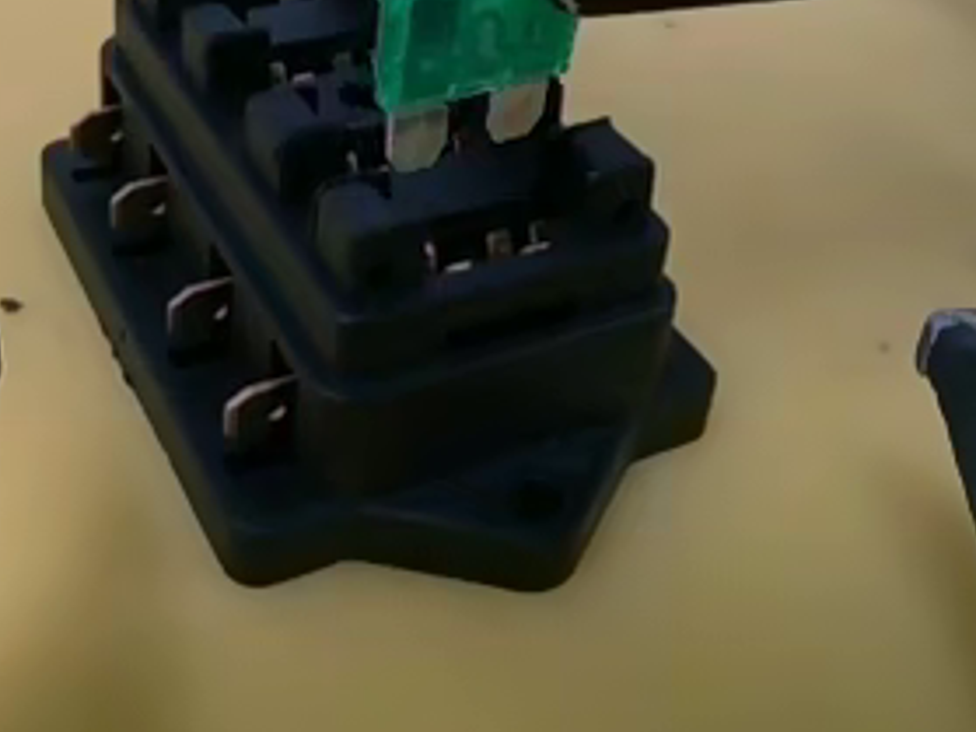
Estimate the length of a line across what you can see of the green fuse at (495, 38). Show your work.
True size ≈ 1.6 cm
Edges: (377, 60), (573, 25)
Size in the image = sqrt((573 - 377)^2 + (60 - 25)^2) = 199 px
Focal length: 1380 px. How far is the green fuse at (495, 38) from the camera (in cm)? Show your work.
Distance = focal length * true size / size in the image = 1380 * 1.6 / 199 = 11.1 cm
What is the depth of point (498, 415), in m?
0.122
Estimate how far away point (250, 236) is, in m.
0.126
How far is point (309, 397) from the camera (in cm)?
11.8
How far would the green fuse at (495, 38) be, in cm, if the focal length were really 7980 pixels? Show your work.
Distance = focal length * true size / size in the image = 7980 * 1.6 / 199 = 64.2 cm
